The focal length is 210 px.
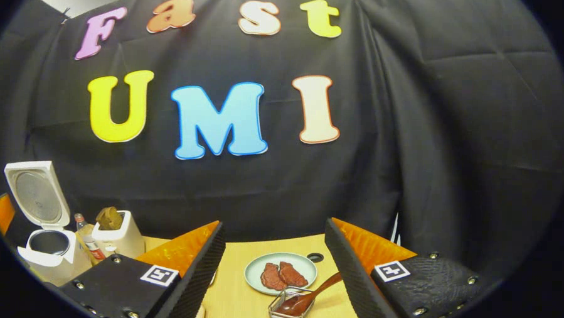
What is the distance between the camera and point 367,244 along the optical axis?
4.08 inches

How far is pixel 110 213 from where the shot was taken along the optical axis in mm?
419

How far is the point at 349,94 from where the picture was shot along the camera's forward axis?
82.1cm

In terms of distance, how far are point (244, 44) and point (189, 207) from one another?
0.763 m

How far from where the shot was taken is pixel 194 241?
110 millimetres

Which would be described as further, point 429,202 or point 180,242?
point 429,202

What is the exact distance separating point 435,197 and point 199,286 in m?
0.821

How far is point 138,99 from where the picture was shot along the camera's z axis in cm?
59.1

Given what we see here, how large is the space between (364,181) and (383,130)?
27.0cm

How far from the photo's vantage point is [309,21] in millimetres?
757

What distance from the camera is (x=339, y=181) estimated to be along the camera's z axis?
0.827 metres

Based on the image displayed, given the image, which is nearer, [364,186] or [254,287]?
[254,287]

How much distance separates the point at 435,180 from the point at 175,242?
0.824 meters

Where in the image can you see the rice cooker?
(45, 245)

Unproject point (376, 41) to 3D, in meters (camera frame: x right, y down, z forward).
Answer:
(0.505, -0.664, 0.799)

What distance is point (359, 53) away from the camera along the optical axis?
2.705 feet

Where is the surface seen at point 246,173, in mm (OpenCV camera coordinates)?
(-129, 63, 746)

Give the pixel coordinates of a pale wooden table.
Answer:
(240, 317)

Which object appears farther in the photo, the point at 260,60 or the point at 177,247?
the point at 260,60
